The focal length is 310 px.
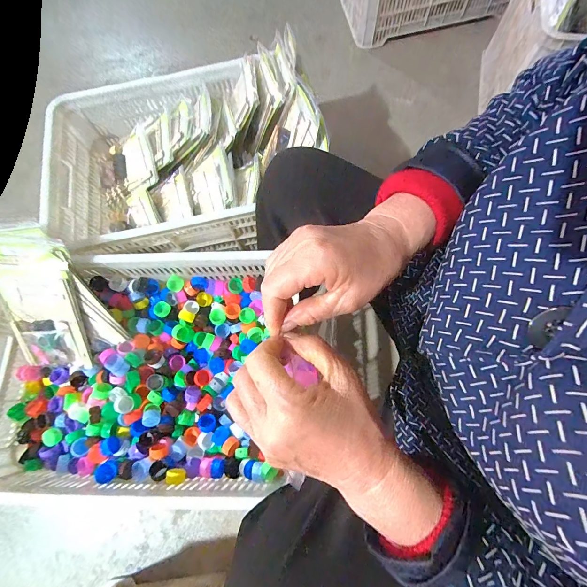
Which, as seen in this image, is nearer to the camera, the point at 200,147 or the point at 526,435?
the point at 526,435

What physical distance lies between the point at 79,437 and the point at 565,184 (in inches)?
31.56

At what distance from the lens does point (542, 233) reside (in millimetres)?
182

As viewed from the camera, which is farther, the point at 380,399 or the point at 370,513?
the point at 380,399

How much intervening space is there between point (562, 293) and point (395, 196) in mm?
141

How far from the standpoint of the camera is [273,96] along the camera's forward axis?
0.676 m

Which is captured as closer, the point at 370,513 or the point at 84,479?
the point at 370,513

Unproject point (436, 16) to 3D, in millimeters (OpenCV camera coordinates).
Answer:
(491, -947, 1072)

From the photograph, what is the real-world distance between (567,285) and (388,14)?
1284 millimetres

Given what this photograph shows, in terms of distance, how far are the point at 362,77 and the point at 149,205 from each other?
97.5 centimetres

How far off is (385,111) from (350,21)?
414 millimetres

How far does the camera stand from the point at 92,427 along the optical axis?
0.591m

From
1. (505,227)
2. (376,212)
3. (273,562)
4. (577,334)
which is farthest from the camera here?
(273,562)

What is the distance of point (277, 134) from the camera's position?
2.314ft

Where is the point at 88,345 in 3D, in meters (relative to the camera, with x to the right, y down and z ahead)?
(-0.414, 0.105, 0.634)

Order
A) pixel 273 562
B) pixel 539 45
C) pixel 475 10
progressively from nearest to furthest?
pixel 273 562, pixel 539 45, pixel 475 10

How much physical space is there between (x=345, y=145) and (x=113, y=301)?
33.08 inches

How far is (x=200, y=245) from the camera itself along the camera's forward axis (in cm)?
74.0

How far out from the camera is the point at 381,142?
40.26 inches

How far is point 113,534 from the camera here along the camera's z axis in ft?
2.451

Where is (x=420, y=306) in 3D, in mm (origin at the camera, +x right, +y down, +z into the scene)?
(151, 16, 373)

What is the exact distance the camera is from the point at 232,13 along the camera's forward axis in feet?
4.788

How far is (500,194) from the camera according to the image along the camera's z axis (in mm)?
202
